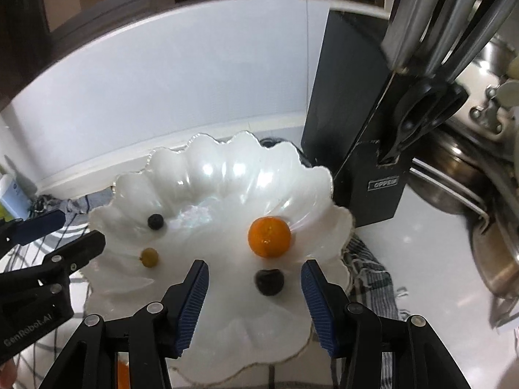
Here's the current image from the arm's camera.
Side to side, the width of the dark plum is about 2.9 centimeters.
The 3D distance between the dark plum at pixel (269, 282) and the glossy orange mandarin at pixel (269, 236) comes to 4.5 centimeters.
